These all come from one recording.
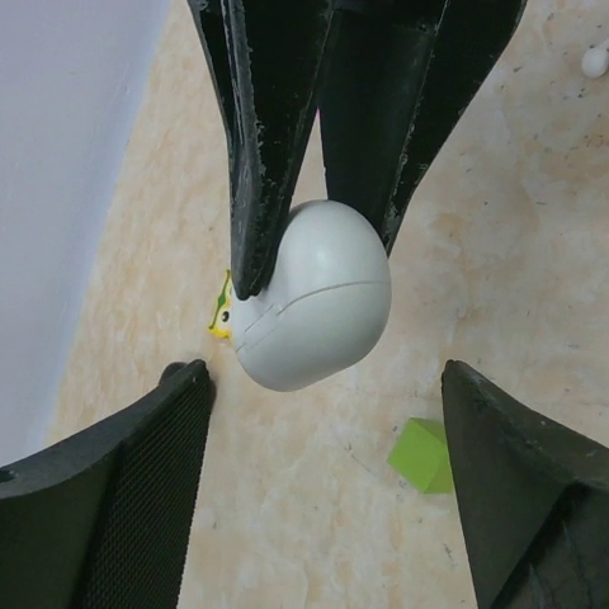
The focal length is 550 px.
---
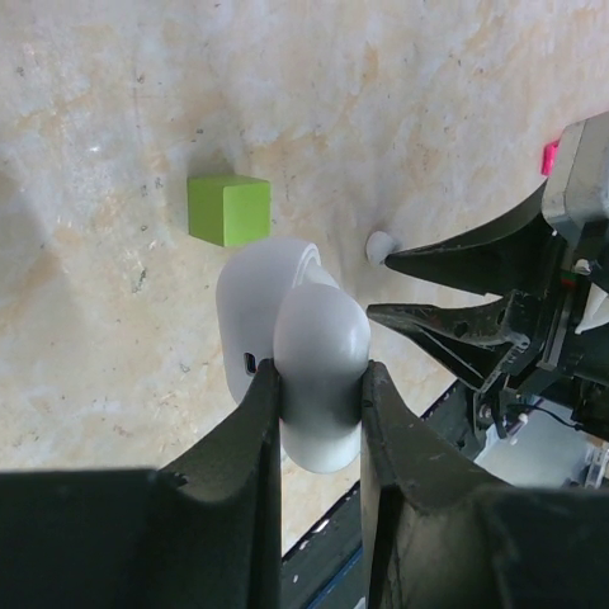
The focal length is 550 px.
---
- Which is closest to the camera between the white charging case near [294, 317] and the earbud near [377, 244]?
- the white charging case
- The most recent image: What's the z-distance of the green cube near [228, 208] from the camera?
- 222 mm
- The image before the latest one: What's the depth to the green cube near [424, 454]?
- 248 mm
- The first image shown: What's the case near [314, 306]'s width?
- 27 mm
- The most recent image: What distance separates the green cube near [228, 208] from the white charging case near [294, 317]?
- 109 mm
